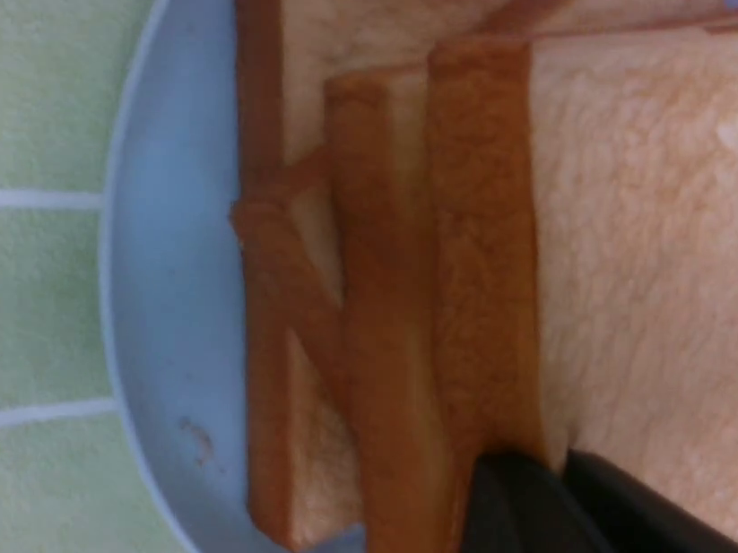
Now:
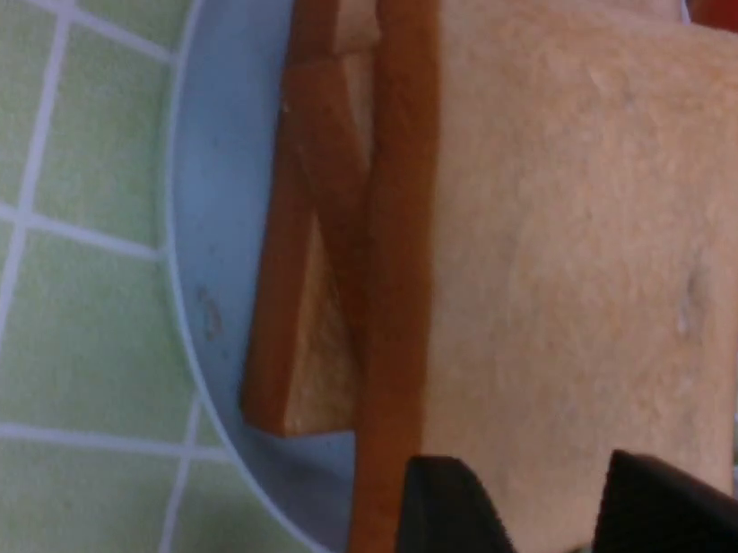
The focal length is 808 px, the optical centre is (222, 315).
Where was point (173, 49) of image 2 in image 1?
[101, 189]
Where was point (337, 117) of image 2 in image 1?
[293, 254]
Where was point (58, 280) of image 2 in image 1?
[26, 464]
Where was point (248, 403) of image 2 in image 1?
[252, 521]
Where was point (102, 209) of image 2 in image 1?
[57, 378]
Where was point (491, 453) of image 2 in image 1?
out of view
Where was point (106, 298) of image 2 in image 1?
[81, 461]
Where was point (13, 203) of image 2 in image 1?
out of view
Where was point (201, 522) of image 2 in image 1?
out of view
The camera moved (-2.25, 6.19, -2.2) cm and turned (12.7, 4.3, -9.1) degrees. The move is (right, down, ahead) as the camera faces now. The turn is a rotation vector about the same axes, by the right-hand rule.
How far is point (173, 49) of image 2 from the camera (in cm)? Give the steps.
Same point in image 1: (101, 189)
Lens distortion: small
With the camera's turn undone = (101, 189) rotated by (-12.7, -4.3, 9.1) degrees = (47, 346)
Shift in y = 346 - 49 = 297 px
Pixels from centre = 346 - 315 = 31 px
Depth = (focal length * move down - pixels from centre * move ahead) / shift = (808 * 6.19 - 31 * (-2.2)) / 297 = (5001.52 - (-68.2)) / 297 = 5069.72 / 297 = 17.1 cm
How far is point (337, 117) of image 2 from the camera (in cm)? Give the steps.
Same point in image 1: (293, 254)
Lens distortion: small
With the camera's turn undone = (293, 254) rotated by (-12.7, -4.3, 9.1) degrees = (227, 441)
Shift in y = 441 - 117 = 324 px
Pixels from centre = 441 - 315 = 126 px
Depth = (focal length * move down - pixels from centre * move ahead) / shift = (808 * 6.19 - 126 * (-2.2)) / 324 = (5001.52 - (-277.2)) / 324 = 5278.72 / 324 = 16.3 cm
